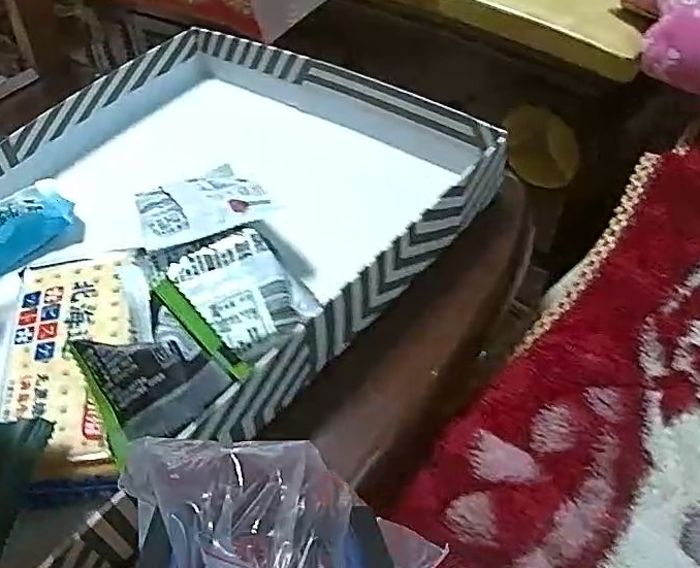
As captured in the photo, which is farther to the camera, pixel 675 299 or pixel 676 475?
pixel 675 299

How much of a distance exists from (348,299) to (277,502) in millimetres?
127

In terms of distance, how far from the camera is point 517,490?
224 mm

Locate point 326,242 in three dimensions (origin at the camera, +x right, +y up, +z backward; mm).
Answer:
(-11, 19, -294)

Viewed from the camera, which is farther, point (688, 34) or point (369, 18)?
point (369, 18)

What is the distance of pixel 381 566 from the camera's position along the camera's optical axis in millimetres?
96

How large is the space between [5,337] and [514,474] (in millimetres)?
230

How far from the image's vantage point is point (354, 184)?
12.61 inches

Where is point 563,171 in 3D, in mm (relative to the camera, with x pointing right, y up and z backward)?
(190, 102, -535)

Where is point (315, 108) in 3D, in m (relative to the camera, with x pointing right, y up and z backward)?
(-0.018, 0.102, -0.358)

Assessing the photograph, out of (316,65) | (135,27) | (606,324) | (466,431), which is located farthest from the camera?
(135,27)

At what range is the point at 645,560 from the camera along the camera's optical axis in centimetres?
19.6

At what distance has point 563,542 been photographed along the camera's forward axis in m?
0.205

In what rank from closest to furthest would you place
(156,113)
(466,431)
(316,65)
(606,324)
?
(466,431) < (606,324) < (316,65) < (156,113)

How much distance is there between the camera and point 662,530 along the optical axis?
0.685ft

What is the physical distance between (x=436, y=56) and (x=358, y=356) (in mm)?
386

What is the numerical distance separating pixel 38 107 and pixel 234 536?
0.412 meters

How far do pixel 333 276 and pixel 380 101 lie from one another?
10.8 cm

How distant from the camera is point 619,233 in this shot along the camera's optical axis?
0.329 meters

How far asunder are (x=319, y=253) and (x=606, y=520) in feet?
0.552

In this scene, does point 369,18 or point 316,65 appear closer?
point 316,65

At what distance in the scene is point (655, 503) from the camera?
8.62 inches

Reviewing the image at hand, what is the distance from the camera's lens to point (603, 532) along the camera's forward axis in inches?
8.13
